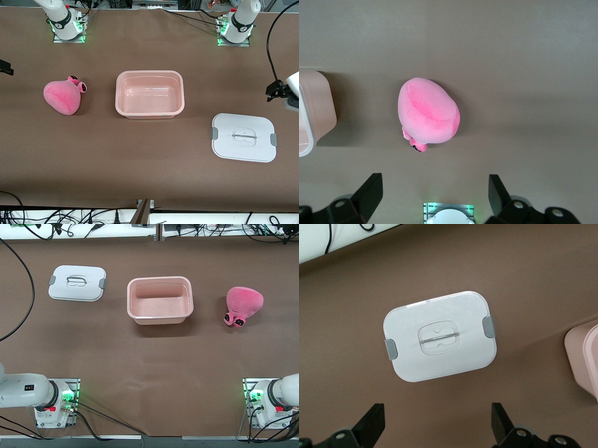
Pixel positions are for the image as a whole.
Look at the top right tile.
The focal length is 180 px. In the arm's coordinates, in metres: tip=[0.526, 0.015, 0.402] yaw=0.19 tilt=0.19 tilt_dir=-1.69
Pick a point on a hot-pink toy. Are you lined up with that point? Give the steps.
Hot-pink toy: at (429, 112)
Spot straight below the gripper: (451, 99)
Gap right in the picture ≈ -0.049 m
Gap up in the picture ≈ -0.017 m
Picture right, in the arm's axes = (cos(yaw), sin(yaw)) = (cos(0.19), sin(0.19)) = (0.982, 0.189)
Picture up, in the arm's axes = (-sin(yaw), cos(yaw)) = (-0.189, 0.982)
Move = gap right × picture right + gap up × picture up = -0.049 × (0.982, 0.189) + (-0.017) × (-0.189, 0.982) = (-0.045, -0.026) m
Target = tip + move = (0.526, 0.015) + (-0.045, -0.026) = (0.481, -0.011) m
Length of the move = √((-0.045)² + (-0.026)²) = 0.052 m
Lined up (within 0.02 m)? 0.052 ≥ 0.02, so no
